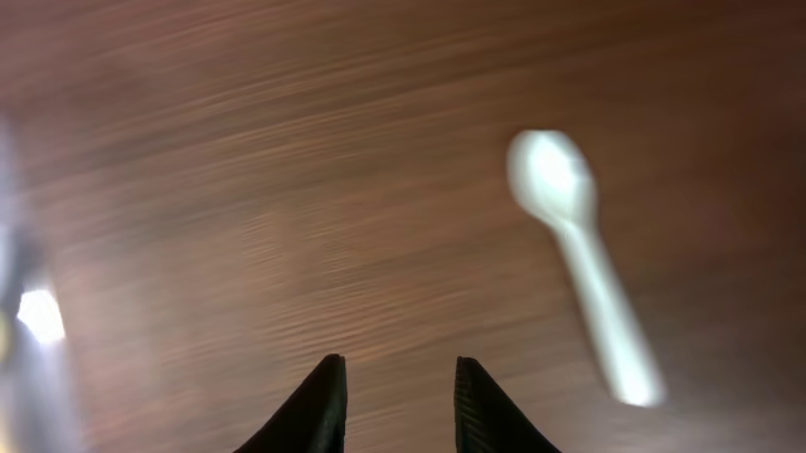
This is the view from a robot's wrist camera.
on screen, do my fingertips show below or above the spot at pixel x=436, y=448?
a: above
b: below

a: above

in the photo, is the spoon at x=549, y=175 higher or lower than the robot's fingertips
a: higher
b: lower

a: higher

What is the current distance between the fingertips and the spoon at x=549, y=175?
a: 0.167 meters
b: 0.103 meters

a: 0.167 meters

